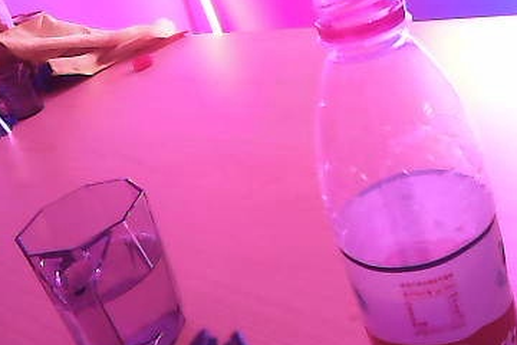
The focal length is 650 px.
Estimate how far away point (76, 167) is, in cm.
75.4
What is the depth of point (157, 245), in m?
0.408
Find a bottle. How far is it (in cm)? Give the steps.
Position in the image: (405, 187)
Edges: (337, 240), (491, 197)
Span in pixels = √((491 - 337)² + (240 - 197)²) = 160 px
True span ≈ 6.0 cm
Depth = focal length × true span / span in pixels = 650 × 6.0 / 160 = 24.4 cm
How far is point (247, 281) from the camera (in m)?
0.468
